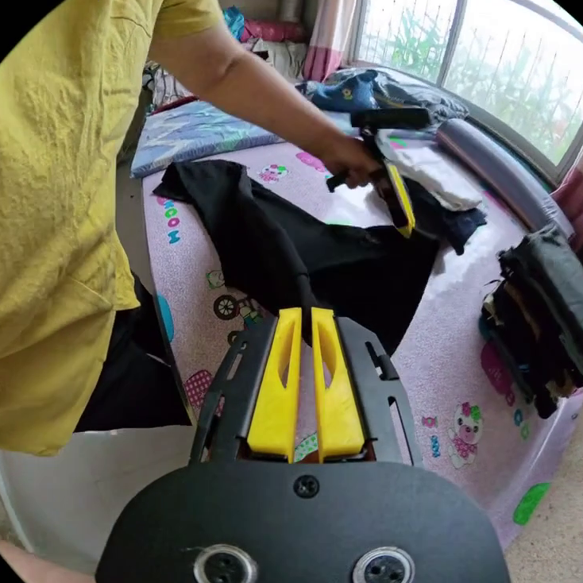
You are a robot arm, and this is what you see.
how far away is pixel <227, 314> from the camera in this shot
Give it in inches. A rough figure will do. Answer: about 16 inches
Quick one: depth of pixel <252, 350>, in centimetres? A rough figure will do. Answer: about 9 centimetres
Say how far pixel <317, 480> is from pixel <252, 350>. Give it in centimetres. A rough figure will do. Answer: about 6 centimetres
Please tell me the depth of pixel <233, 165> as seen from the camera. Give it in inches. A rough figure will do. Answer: about 24 inches
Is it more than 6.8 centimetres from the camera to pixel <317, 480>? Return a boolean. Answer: false
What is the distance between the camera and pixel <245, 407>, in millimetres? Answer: about 66 millimetres
